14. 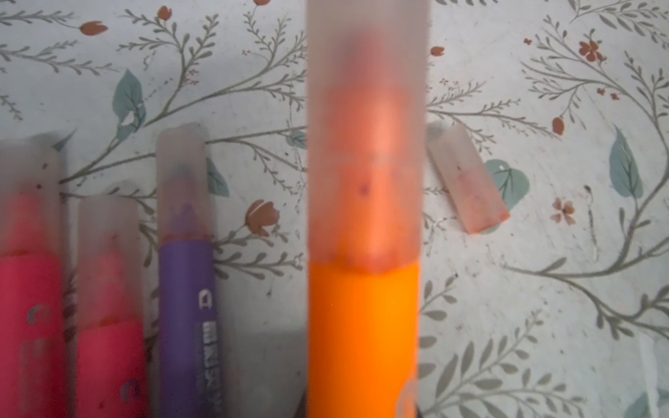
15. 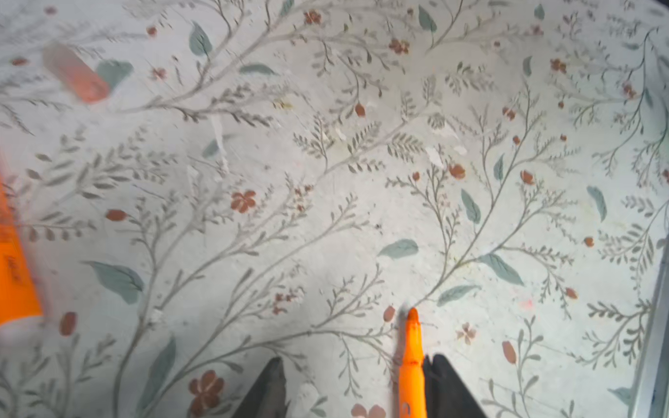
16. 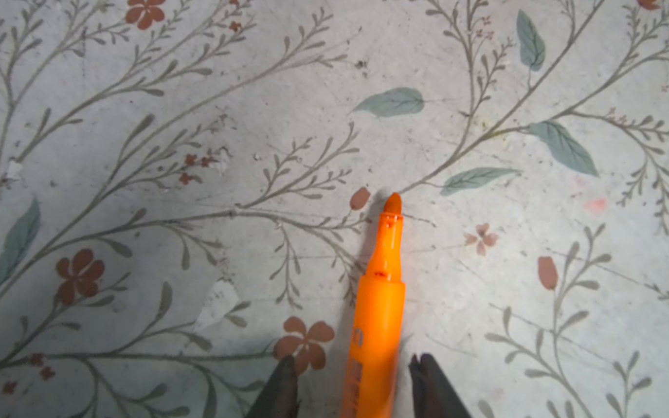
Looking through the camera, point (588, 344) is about 11.1 cm away.
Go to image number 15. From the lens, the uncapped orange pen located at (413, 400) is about 15.4 cm away.
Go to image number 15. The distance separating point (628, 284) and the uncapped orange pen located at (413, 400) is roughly 17.5 cm.
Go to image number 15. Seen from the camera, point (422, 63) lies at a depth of 26.3 cm.
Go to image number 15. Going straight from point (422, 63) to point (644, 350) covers 23.8 cm.
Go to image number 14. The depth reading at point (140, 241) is 11.0 cm.
